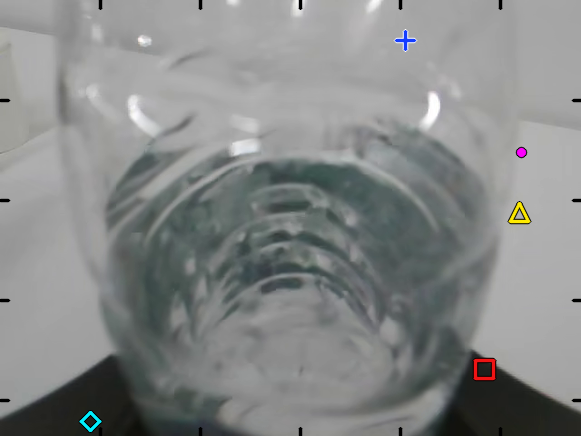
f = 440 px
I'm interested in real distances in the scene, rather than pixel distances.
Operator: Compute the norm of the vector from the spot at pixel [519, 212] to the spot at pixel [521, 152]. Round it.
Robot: Estimated: 9cm.
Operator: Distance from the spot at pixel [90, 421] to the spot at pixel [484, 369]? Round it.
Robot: That's roughly 6cm.
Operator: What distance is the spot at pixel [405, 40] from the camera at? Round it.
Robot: Maybe 38cm.
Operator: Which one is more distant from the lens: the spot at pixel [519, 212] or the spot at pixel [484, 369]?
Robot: The spot at pixel [519, 212].
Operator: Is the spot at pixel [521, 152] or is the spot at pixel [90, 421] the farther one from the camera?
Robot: The spot at pixel [521, 152] is the farther one.
